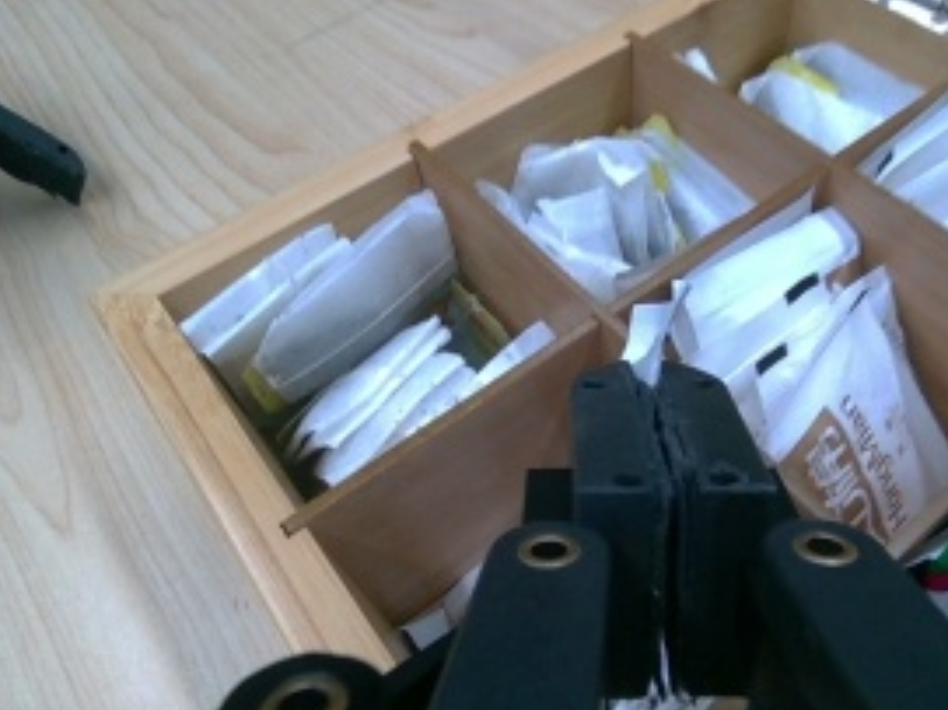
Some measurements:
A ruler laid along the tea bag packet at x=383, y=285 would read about 59 millimeters.
